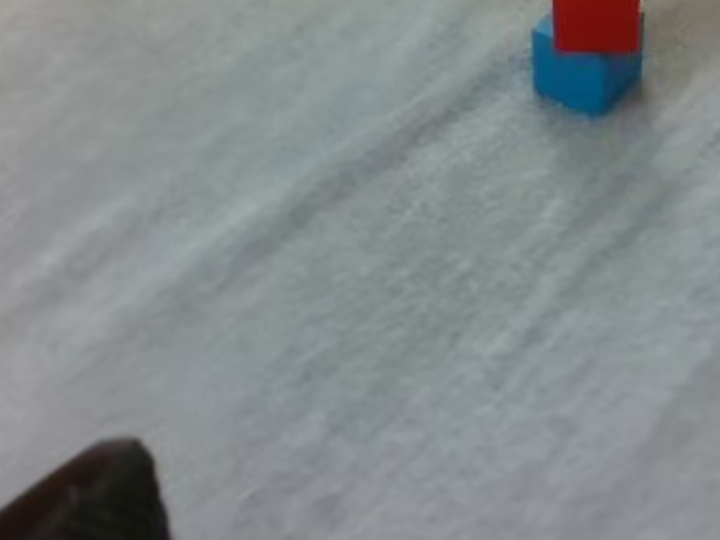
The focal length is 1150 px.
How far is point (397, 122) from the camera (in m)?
0.552
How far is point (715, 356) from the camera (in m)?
0.455
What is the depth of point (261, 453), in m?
0.437
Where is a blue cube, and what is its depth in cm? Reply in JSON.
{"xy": [586, 84], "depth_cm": 54.0}
